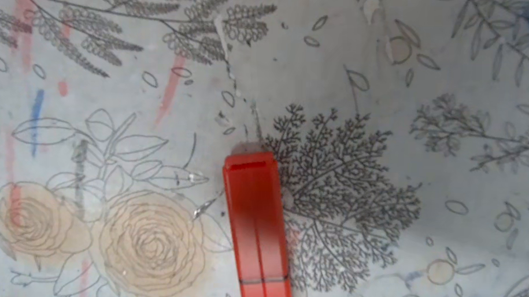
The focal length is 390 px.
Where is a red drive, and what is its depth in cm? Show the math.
Position in the image: (251, 177)
Endpoints: (233, 243), (285, 235)
Span in pixels = √((285 - 233)² + (243 - 235)²) = 53 px
Real span ≈ 1.7 cm
Depth = focal length · real span / span in pixels = 390 · 1.7 / 53 = 12.5 cm
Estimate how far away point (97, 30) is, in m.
0.118
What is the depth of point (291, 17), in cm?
11.5
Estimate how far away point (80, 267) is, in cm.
13.8
